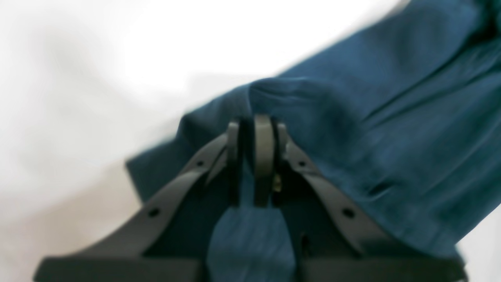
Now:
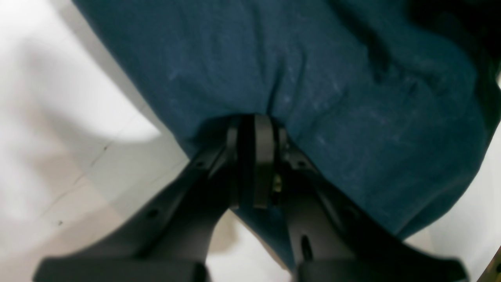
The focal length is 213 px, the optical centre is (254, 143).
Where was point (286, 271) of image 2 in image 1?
hidden
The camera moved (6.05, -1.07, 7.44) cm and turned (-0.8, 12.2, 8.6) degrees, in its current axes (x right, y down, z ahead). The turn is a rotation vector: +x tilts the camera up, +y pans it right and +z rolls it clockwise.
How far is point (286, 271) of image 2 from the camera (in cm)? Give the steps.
Same point in image 1: hidden, so can't triangulate
Depth by eye ≈ 13.3 cm
